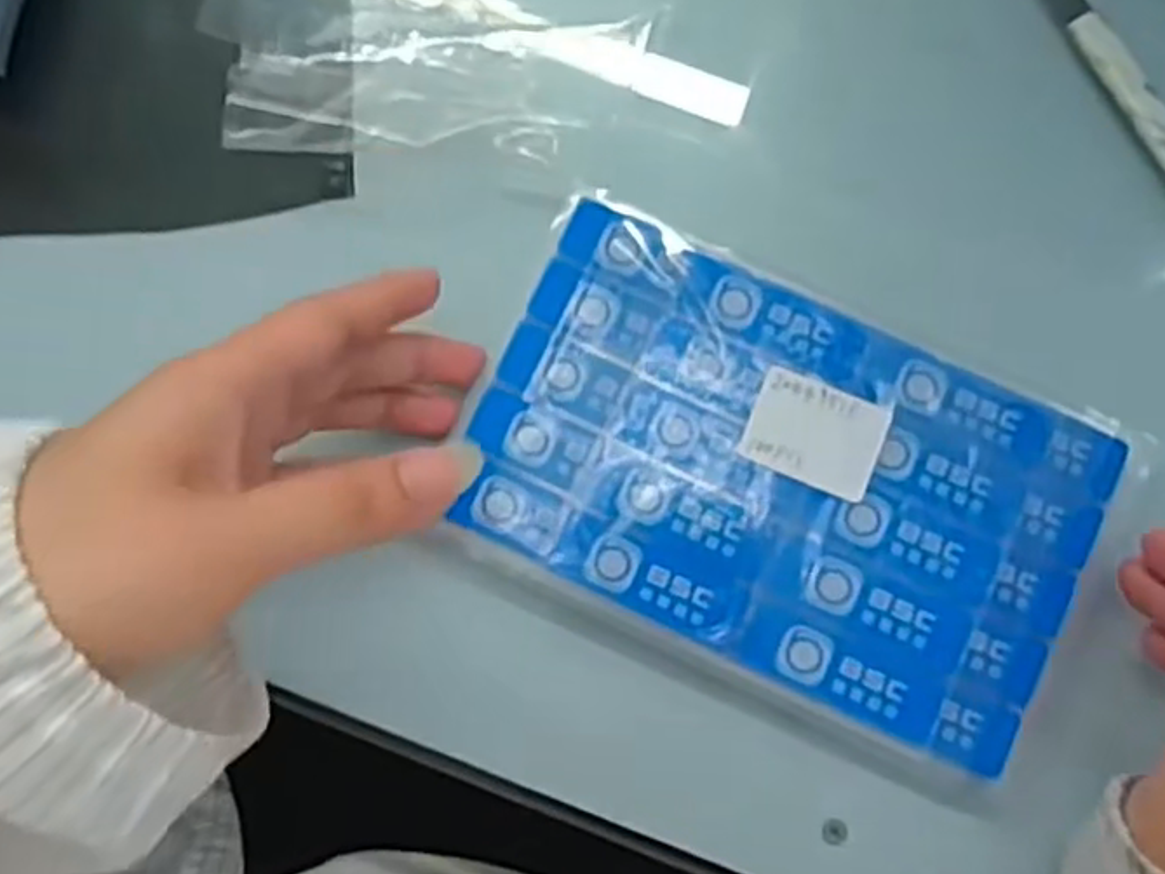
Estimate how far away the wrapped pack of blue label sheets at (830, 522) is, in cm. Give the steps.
Edge pixels: (498, 358), (1066, 624)
True span ≈ 19.0 cm
Apparent span = √((1066 − 498)² + (624 − 358)²) = 627 px
Focal length ≈ 1040 px
Distance from the camera = focal length × true span ÷ apparent span = 1040 × 19.0 ÷ 627 = 31.5 cm
